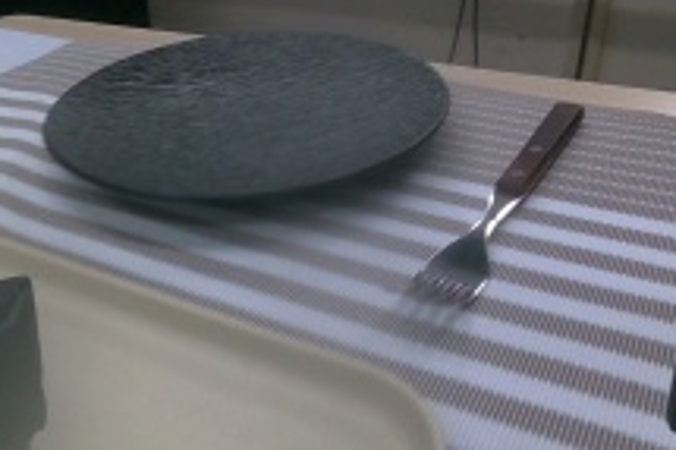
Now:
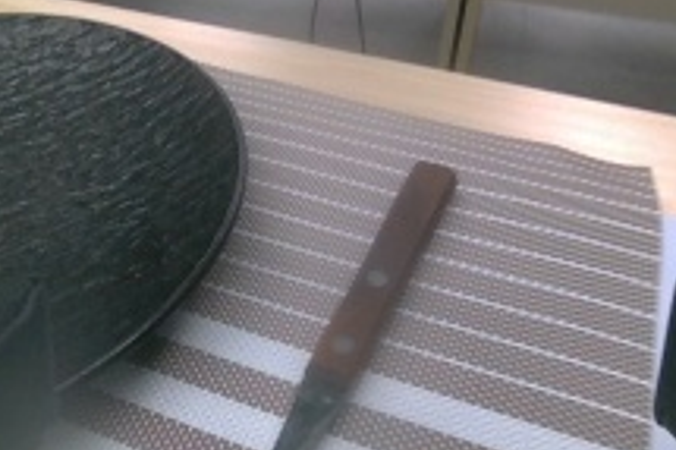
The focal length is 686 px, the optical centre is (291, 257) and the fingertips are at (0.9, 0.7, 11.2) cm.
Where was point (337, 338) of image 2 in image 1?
[514, 170]
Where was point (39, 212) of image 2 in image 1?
[321, 113]
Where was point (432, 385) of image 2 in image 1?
[574, 201]
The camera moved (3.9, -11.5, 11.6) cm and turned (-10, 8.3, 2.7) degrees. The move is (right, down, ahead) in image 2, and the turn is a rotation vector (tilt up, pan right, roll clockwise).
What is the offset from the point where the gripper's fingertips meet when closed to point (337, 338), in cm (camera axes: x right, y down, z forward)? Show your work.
In image 1: (514, 170)
Lens distortion: small
Corrected for the turn = (514, 170) rotated by (10, -8.3, -2.7) degrees = (407, 41)
Disparity in y = 41 - 338 = -297 px
Pixels from centre = 41 - 257 = -216 px
Depth = (focal length · move down - pixels from centre · move ahead) / disparity = (686 · (-11.5) - (-216) · 11.6) / (-297) = (-7889 - (-2505.6)) / (-297) = -5383.4 / (-297) = 18.1 cm
Right of the camera = (x - centre x) · depth / focal length = (337 - 291) · 18.1 / 686 = 1.2 cm
Down from the camera = (y - centre y) · depth / focal length = (338 - 257) · 18.1 / 686 = 2.1 cm
From the fingertips = (right, down, depth) - fingertips = (1.2, 2.1, 18.1) - (0.9, 0.7, 11.2) = (0.3, 1.4, 6.9) cm
Is that point where the fingertips would close? no
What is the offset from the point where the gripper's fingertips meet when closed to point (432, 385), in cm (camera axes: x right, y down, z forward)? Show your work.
In image 1: (574, 201)
Lens distortion: small
Corrected for the turn = (574, 201) rotated by (10, -8.3, -2.7) degrees = (464, 72)
Disparity in y = 72 - 385 = -313 px
Pixels from centre = 72 - 257 = -185 px
Depth = (focal length · move down - pixels from centre · move ahead) / disparity = (686 · (-11.5) - (-185) · 11.6) / (-313) = (-7889 - (-2146)) / (-313) = -5743 / (-313) = 18.3 cm
Right of the camera = (x - centre x) · depth / focal length = (432 - 291) · 18.3 / 686 = 3.8 cm
Down from the camera = (y - centre y) · depth / focal length = (385 - 257) · 18.3 / 686 = 3.4 cm
From the fingertips = (right, down, depth) - fingertips = (3.8, 3.4, 18.3) - (0.9, 0.7, 11.2) = (2.9, 2.7, 7.1) cm
Is that point where the fingertips would close? no
